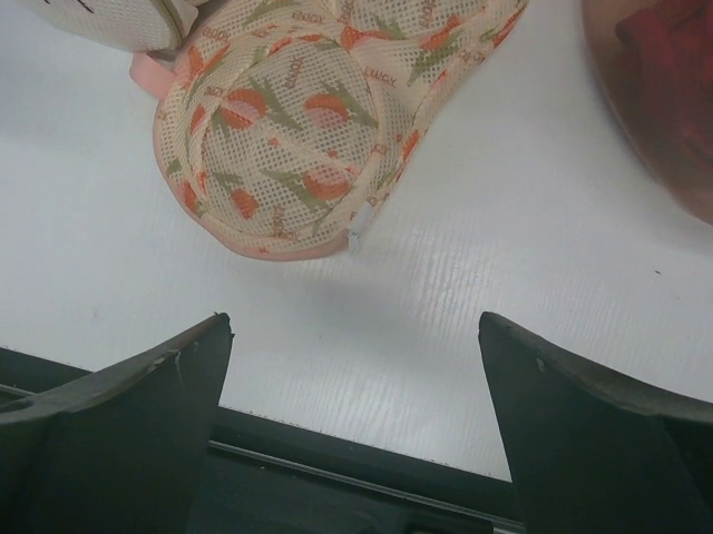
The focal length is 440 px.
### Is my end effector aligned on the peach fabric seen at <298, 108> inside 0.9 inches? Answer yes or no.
No.

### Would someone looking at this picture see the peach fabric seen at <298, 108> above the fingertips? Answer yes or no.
Yes.

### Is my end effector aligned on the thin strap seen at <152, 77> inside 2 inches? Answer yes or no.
No.

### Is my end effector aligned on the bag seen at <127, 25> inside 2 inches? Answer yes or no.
No.

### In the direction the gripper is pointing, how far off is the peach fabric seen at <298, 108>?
6.6 inches.

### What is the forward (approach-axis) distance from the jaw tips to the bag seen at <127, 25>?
8.5 inches.

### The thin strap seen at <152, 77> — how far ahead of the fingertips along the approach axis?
8.4 inches.

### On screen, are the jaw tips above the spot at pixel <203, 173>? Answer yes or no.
No.

